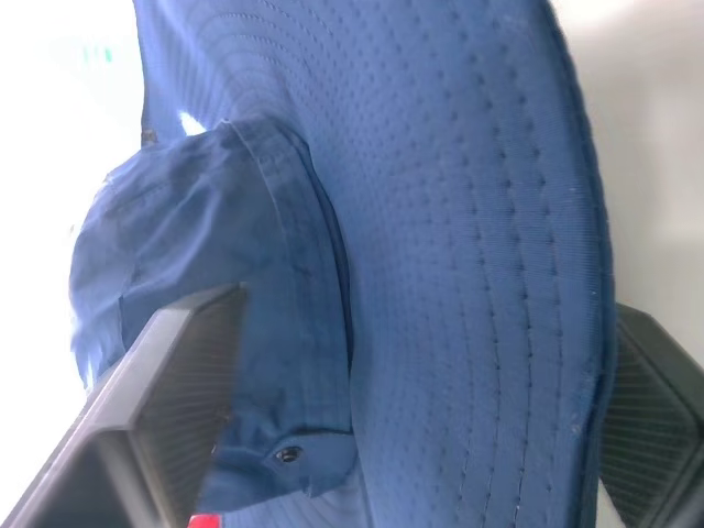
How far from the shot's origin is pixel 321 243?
0.150 meters

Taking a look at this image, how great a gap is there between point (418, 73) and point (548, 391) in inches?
2.17

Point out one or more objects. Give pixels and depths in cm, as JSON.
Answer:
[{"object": "brim", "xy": [474, 275], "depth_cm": 7.3}]

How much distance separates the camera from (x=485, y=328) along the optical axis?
7.3cm

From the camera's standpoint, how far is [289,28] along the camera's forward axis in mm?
123

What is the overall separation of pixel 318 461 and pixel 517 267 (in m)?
0.118

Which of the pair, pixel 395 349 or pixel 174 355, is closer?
pixel 174 355

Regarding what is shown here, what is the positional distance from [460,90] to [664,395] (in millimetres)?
56

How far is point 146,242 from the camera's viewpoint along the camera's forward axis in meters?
0.155

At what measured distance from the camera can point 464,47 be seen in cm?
6.3

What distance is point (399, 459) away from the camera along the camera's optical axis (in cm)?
11.3

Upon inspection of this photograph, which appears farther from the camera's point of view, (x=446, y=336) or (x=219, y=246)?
(x=219, y=246)

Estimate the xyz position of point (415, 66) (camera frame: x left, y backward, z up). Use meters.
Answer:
(-0.011, -0.074, 0.034)

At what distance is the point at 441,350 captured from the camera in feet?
0.280

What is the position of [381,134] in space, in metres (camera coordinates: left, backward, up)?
(-0.006, -0.092, 0.028)

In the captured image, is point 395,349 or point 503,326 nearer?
point 503,326

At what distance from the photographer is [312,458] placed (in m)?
0.152

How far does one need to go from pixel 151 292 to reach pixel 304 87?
0.259 ft
